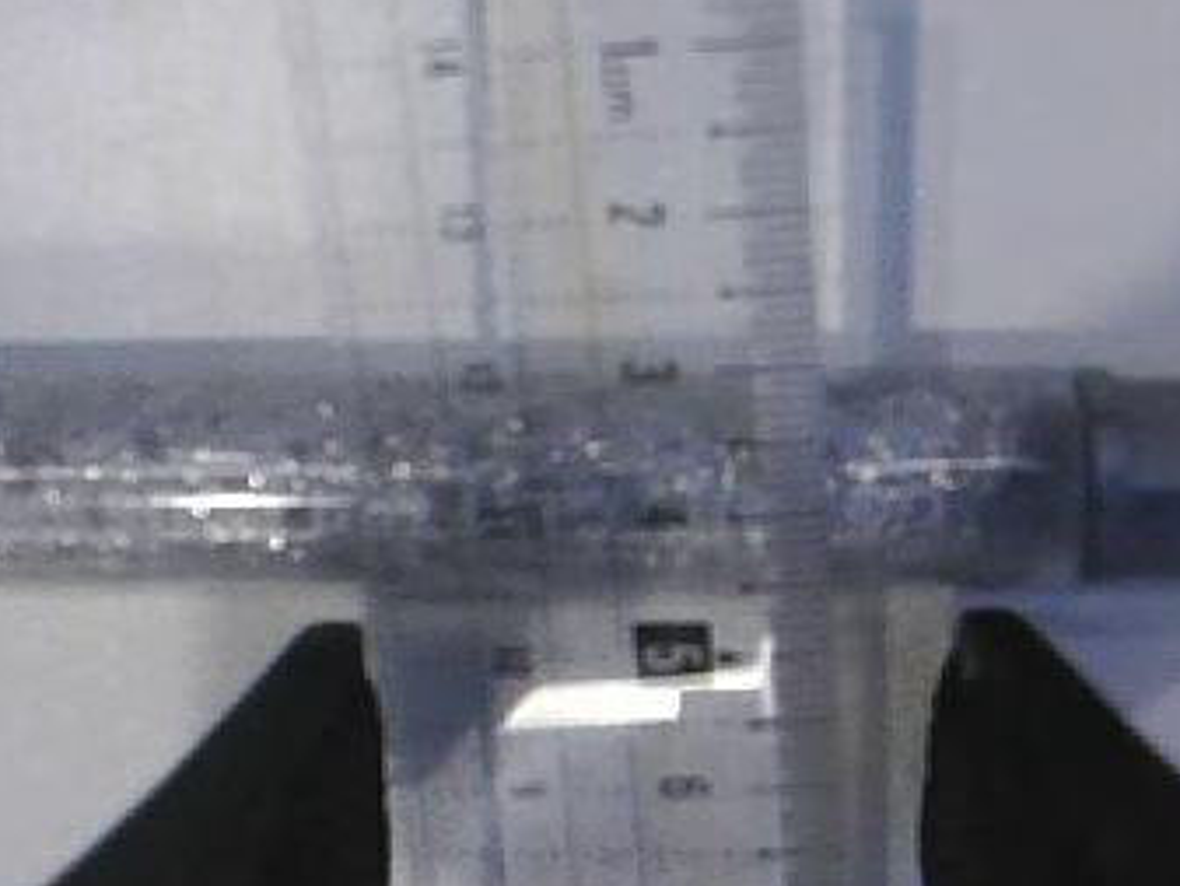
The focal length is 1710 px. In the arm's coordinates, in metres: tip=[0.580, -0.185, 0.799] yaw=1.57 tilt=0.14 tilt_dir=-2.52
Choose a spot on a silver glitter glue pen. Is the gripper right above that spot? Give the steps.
Silver glitter glue pen: pixel (344, 478)
Going straight down, the gripper lands at: (650, 664)
Gap right in the image ≈ -0.021 m
Gap up in the image ≈ 0.014 m
Image right, in the arm's axes = (cos(yaw), sin(yaw)) = (cos(1.57), sin(1.57)) = (0.001, 1.000)
Image up, in the arm's axes = (-sin(yaw), cos(yaw)) = (-1.000, 0.001)
Move = gap right · image right + gap up · image up = -0.021 · (0.001, 1.000) + 0.014 · (-1.000, 0.001) = (-0.014, -0.021) m
Target = tip + move = (0.580, -0.185) + (-0.014, -0.021) = (0.566, -0.206) m
Length of the move = √((-0.014)² + (-0.021)²) = 0.025 m
Lined up (within 0.02 m)? 0.025 ≥ 0.02, so no
